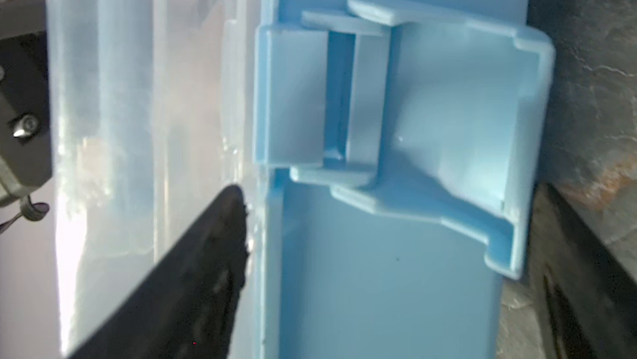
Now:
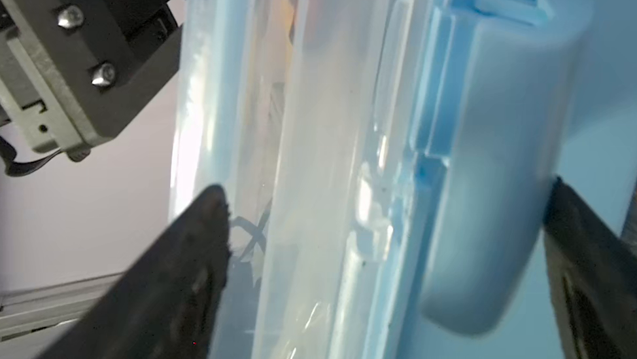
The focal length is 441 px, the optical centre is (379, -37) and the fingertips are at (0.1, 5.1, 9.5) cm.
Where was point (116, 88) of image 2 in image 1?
[38, 138]
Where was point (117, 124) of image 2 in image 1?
[41, 173]
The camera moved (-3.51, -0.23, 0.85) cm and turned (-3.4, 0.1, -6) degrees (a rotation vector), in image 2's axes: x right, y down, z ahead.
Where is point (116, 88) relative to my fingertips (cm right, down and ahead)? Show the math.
In image 1: (38, 138)
Lens distortion: small
Corrected for the turn = (38, 138) rotated by (3.4, -0.1, 6) degrees = (28, 73)
Parallax in x = 28 − 116 = -88 px
Pixels from centre = 28 − 379 = -351 px
Depth = (focal length × move right − pixels from centre × move ahead) / parallax = (441 × (-3.51) − (-351) × 0.85) / (-88) = (-1547.91 − (-298.35)) / (-88) = -1249.56 / (-88) = 14.2 cm
Right of the camera ≈ -8.5 cm
Down from the camera ≈ 3.8 cm
From the fingertips = (right, down, depth) − fingertips = (-8.5, 3.8, 14.2) − (0.1, 5.1, 9.5) = (-8.6, -1.3, 4.7) cm
Would the fingertips close on that exact spot? no
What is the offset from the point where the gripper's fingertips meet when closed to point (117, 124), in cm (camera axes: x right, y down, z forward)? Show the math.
In image 1: (41, 173)
Lens distortion: small
Corrected for the turn = (41, 173) rotated by (3.4, -0.1, 6) degrees = (29, 107)
Parallax in x = 29 − 117 = -88 px
Pixels from centre = 29 − 379 = -350 px
Depth = (focal length × move right − pixels from centre × move ahead) / parallax = (441 × (-3.51) − (-350) × 0.85) / (-88) = (-1547.91 − (-297.5)) / (-88) = -1250.41 / (-88) = 14.2 cm
Right of the camera ≈ -8.5 cm
Down from the camera ≈ 4.8 cm
From the fingertips = (right, down, depth) − fingertips = (-8.5, 4.8, 14.2) − (0.1, 5.1, 9.5) = (-8.6, -0.3, 4.7) cm
Would the fingertips close on that exact spot? no
